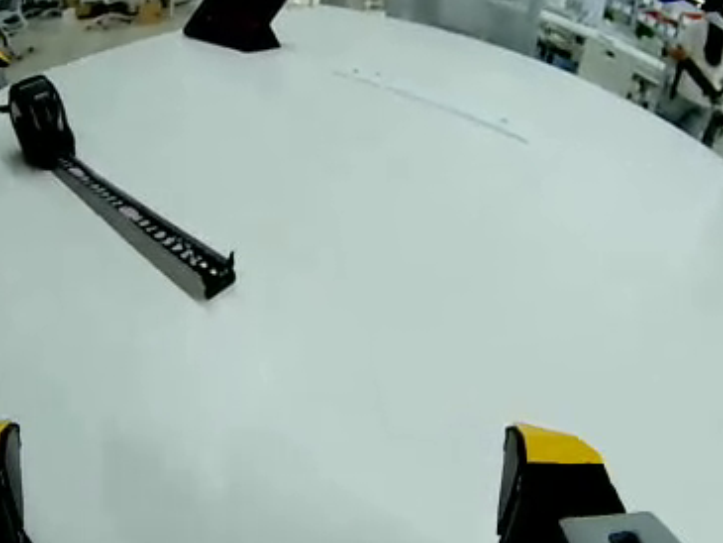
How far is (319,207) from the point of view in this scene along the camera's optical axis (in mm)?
317

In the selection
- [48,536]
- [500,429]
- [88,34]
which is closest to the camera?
[48,536]

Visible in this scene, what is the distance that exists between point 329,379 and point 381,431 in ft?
0.128

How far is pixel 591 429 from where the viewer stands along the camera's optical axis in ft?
0.689

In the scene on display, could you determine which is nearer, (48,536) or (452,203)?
(48,536)

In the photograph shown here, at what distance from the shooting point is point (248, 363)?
0.213m

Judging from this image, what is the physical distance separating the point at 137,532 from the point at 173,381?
8.3cm

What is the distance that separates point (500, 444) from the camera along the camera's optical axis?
200mm

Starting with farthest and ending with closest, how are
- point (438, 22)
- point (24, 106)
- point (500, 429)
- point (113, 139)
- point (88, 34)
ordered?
point (88, 34) → point (438, 22) → point (113, 139) → point (24, 106) → point (500, 429)

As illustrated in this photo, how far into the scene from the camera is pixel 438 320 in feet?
0.836

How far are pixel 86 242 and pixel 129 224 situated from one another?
0.121 feet

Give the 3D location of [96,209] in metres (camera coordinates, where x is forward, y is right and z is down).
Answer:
(0.278, -0.206, -0.046)

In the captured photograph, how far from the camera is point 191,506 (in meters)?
0.152

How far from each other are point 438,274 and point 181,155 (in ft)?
0.823

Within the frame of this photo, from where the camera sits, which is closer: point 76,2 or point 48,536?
point 48,536

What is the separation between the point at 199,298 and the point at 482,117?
16.22 inches

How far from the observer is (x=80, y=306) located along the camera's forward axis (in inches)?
8.48

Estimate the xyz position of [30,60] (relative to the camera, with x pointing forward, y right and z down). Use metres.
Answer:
(2.348, -2.681, -1.747)

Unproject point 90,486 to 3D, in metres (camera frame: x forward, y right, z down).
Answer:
(0.143, -0.114, 0.103)

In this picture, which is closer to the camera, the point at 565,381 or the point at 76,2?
the point at 565,381

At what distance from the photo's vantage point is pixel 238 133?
388 mm

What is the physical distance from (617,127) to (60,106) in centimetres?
77.2

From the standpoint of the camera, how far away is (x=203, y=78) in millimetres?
498
